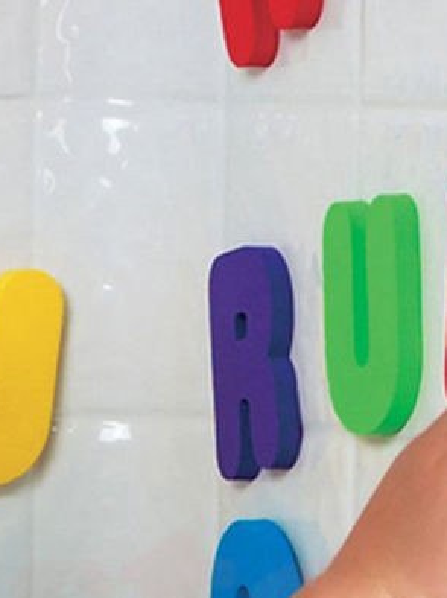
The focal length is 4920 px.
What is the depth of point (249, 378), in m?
1.595
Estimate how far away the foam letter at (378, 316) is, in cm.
153.2
